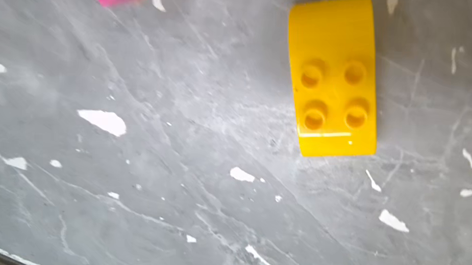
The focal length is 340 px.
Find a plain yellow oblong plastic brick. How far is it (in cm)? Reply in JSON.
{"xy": [331, 28], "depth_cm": 13.0}
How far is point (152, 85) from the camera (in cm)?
17.2
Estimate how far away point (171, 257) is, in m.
0.21
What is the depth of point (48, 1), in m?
0.17
